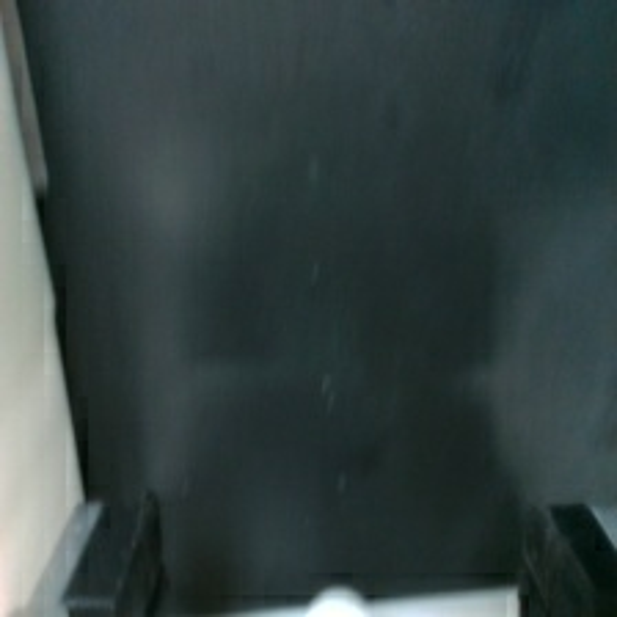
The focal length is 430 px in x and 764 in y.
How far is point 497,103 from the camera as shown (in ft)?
0.29

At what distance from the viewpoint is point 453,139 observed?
0.294 ft

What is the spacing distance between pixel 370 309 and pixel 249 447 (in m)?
0.03

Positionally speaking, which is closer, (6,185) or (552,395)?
(6,185)

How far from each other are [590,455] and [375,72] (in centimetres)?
7.5

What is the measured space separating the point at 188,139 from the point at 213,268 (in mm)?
16

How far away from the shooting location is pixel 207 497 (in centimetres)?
10.6

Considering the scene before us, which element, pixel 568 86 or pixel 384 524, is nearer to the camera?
pixel 568 86

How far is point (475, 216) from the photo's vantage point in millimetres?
93

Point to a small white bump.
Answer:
(337, 604)

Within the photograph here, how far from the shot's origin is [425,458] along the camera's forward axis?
0.346 feet

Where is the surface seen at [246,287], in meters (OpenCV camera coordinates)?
(-0.015, -0.002, 0.095)

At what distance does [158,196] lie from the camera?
0.298ft

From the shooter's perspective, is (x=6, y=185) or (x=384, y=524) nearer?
(x=6, y=185)

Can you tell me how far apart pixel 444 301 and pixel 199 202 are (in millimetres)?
55

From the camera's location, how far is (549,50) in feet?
0.28

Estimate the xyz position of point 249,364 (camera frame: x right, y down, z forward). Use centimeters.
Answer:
(-1.5, 0.8, 9.9)

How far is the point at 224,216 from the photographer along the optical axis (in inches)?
3.62
